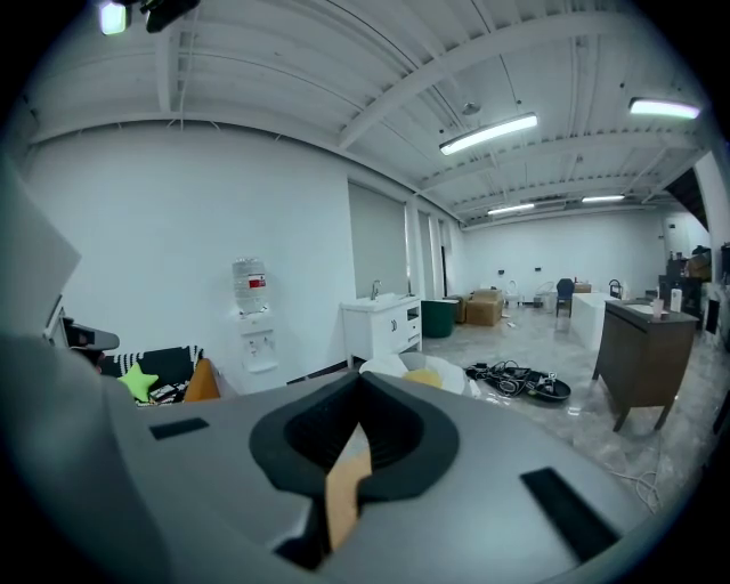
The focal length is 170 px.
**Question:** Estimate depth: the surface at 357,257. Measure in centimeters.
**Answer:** 228 centimeters

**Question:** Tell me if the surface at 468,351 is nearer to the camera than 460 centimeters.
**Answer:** yep

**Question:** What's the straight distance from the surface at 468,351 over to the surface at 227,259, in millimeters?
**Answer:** 2872 millimeters

